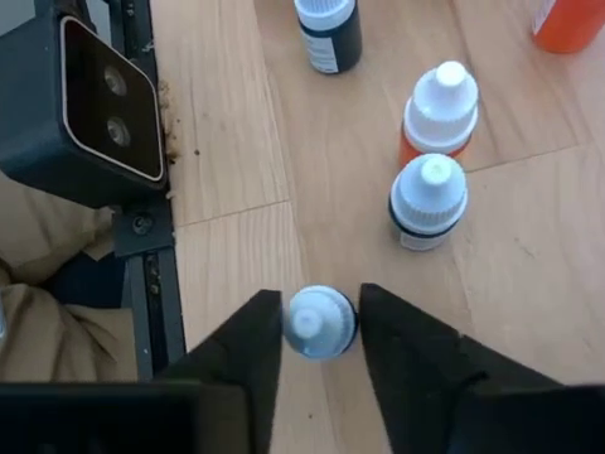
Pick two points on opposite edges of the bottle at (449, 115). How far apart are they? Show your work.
Real size ~ 1.6 cm
Edges: (405, 112), (476, 118)
Size in the image = sqrt((476 - 405)**2 + (118 - 112)**2) = 71 px
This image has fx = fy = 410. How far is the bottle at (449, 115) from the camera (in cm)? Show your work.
Distance from the camera = focal length * real size / size in the image = 410 * 1.6 / 71 = 9.2 cm
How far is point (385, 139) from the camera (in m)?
0.137
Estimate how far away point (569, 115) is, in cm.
12.4
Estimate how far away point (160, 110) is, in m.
0.158
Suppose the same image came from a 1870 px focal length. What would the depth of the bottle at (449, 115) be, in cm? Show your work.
Distance from the camera = focal length * real size / size in the image = 1870 * 1.6 / 71 = 42.1 cm
